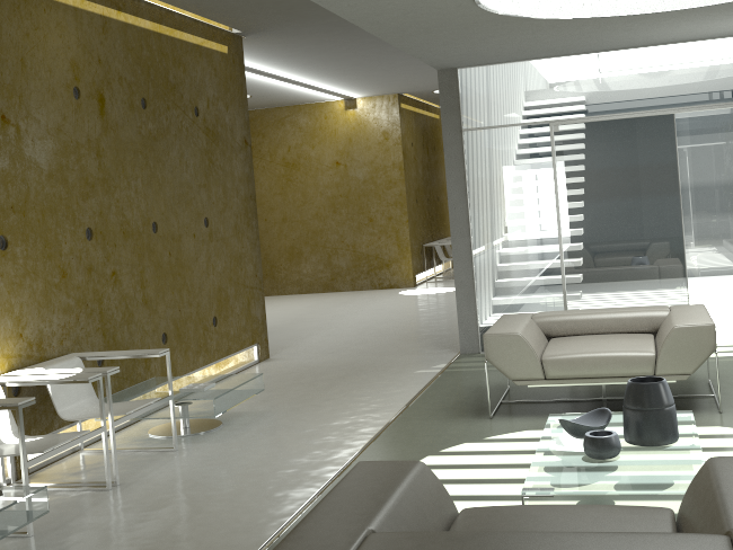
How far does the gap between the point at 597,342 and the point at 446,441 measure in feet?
4.49

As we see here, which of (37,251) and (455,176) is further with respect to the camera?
(455,176)

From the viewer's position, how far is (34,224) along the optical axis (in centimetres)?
644

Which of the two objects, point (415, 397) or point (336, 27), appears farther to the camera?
point (336, 27)

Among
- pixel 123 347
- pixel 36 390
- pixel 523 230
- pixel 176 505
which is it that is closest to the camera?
pixel 176 505

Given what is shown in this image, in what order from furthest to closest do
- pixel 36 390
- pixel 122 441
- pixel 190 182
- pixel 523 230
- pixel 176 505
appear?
pixel 523 230
pixel 190 182
pixel 122 441
pixel 36 390
pixel 176 505

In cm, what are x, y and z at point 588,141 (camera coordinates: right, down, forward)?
(201, -121, 903)

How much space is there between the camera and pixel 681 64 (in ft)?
28.8

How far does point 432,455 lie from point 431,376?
2569mm

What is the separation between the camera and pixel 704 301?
8.90m

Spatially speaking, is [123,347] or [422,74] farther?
[422,74]

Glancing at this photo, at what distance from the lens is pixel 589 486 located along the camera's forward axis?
440 cm

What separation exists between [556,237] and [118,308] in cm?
405

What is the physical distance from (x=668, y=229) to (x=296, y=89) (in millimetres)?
7573

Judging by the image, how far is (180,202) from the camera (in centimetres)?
853

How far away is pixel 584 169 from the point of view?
29.7 feet

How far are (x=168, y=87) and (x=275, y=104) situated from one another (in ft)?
28.2

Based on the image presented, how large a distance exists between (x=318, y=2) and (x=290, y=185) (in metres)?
11.6

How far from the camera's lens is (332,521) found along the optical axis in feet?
9.87

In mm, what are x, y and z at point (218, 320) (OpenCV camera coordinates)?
(-1348, 412, 9134)

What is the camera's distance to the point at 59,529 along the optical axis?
5.12 m

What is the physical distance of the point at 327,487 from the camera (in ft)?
17.8

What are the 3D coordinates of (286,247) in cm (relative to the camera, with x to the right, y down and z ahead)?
(-139, -49, 1749)
